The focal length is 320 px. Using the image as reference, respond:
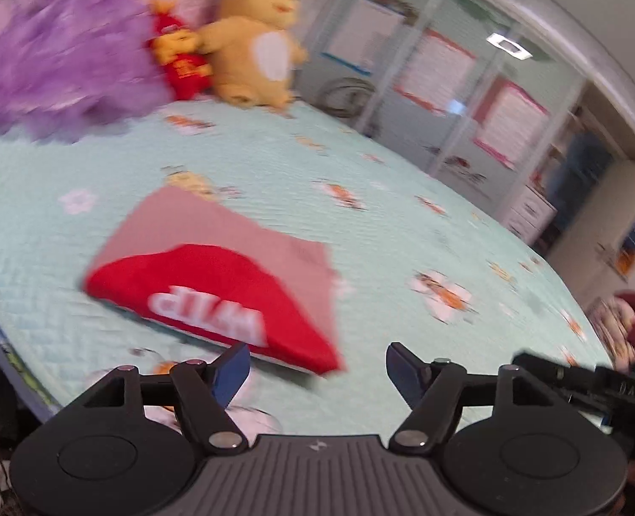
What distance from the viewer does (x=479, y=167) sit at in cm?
220.5

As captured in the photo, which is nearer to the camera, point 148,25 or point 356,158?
point 148,25

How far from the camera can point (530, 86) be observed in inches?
69.72

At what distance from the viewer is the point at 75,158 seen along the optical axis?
34.1cm

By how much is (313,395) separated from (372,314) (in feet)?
0.544

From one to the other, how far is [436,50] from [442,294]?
2241mm

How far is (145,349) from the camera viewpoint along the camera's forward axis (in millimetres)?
221

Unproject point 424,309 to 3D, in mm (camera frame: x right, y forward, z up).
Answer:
(171, 480, -82)

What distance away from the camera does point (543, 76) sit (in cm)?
168.7

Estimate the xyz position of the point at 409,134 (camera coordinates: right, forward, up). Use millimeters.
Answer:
(721, 2270, 976)

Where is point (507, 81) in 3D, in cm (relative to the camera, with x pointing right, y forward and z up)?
(145.9, 182.5, 137.9)

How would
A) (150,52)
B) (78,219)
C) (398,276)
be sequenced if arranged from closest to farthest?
(78,219) < (398,276) < (150,52)

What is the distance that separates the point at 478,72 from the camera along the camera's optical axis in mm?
1881

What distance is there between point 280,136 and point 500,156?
80.28 inches

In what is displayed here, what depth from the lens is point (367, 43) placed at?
2009 millimetres

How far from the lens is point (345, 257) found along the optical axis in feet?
1.617

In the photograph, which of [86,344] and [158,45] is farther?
[158,45]

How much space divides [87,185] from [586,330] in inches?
64.44

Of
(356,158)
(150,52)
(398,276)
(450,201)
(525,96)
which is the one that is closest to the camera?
(398,276)

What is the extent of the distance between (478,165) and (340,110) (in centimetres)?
118.4

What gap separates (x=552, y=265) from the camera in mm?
2784

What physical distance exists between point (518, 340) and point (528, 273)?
2.233 ft
